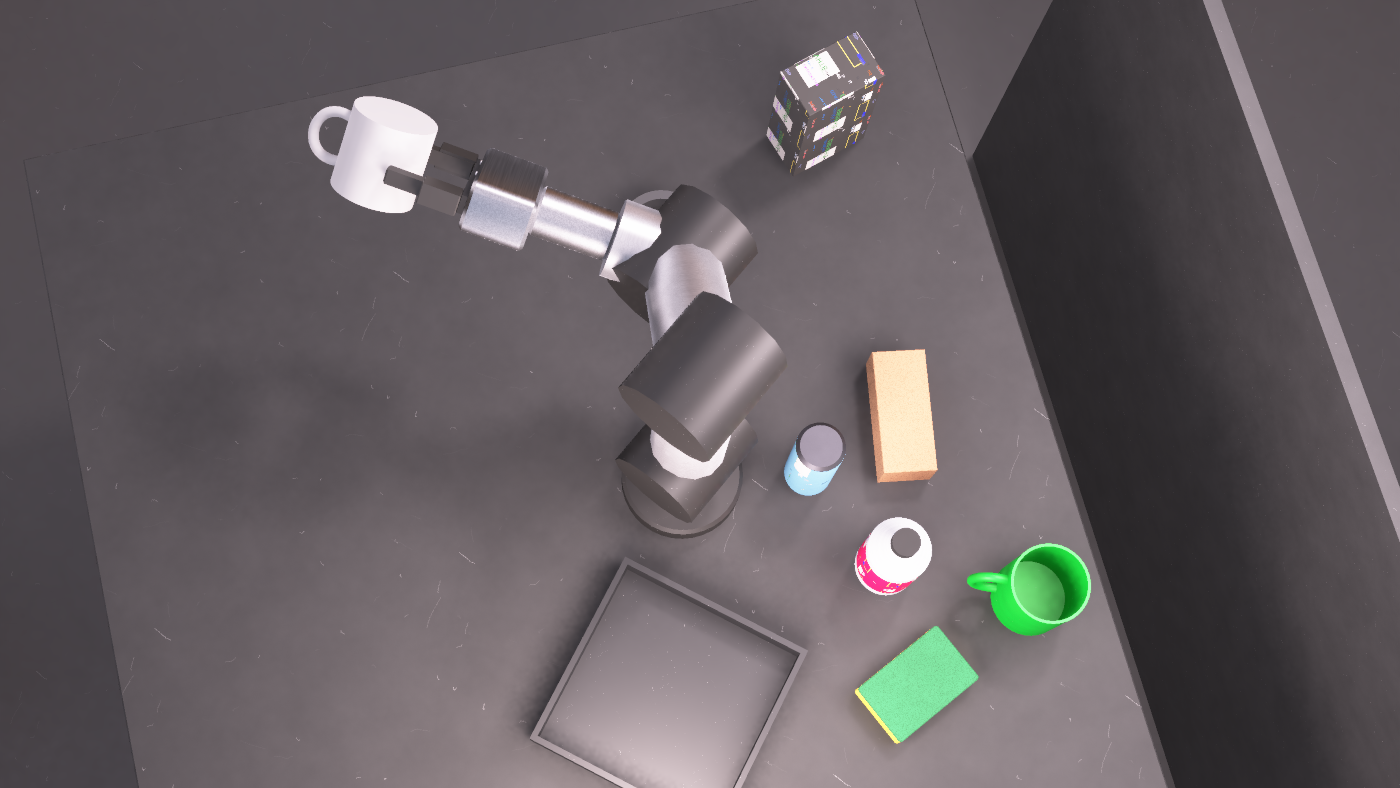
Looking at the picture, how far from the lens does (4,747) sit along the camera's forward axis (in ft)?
8.494

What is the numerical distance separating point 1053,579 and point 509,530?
23.76 inches

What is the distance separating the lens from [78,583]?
104.53 inches

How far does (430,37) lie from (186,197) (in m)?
0.972

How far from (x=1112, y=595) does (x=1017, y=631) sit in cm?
85.1

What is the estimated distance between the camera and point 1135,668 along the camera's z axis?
8.868 feet

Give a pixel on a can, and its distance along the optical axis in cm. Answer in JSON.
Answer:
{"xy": [814, 458], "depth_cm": 184.1}

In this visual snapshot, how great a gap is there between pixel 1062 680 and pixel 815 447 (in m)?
0.387

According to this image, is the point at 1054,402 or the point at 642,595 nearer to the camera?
the point at 642,595

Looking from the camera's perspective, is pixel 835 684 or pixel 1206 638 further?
pixel 1206 638

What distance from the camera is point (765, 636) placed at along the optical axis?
1897mm

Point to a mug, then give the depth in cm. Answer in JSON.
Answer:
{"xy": [376, 150], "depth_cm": 161.6}

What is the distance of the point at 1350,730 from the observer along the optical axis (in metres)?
2.011

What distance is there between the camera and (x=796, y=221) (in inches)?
80.72

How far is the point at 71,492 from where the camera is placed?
2.689 m

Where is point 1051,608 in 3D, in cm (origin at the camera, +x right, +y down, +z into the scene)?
(38.7, 23.6, 194.5)

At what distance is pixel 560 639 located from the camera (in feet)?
6.278

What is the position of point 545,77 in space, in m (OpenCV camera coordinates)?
(-0.182, -0.373, 2.081)

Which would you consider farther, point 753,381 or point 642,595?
point 642,595
